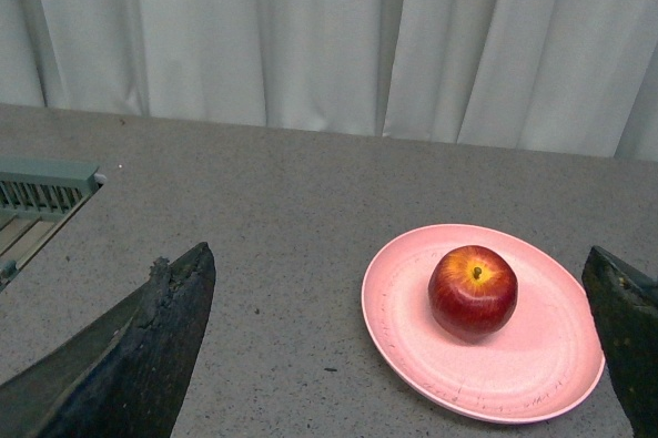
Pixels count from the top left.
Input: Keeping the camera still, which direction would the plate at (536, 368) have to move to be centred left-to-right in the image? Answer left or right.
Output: Left.
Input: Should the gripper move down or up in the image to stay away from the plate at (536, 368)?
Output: Up.
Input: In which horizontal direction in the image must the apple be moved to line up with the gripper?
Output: Left.
